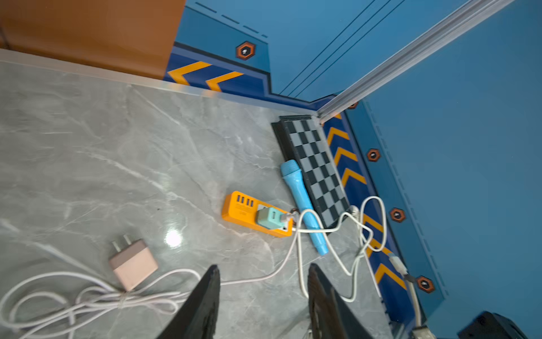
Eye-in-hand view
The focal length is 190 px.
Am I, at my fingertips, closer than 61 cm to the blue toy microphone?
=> Yes.
